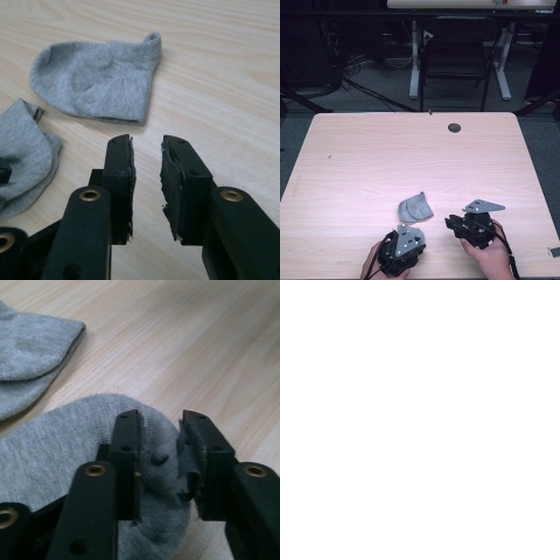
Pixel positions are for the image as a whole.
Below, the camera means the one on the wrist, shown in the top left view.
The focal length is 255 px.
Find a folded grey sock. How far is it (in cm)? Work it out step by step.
Position in the image: (103, 72)
Opposite edges: (32, 67), (151, 79)
Size in the image = √((151 − 32)² + (79 − 67)²) = 120 px
Actual size ≈ 9.4 cm
Distance = focal length × actual size / size in the image = 255 × 9.4 / 120 = 20.0 cm
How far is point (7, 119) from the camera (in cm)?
20.0
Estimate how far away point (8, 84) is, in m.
0.23
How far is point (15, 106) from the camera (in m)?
0.20
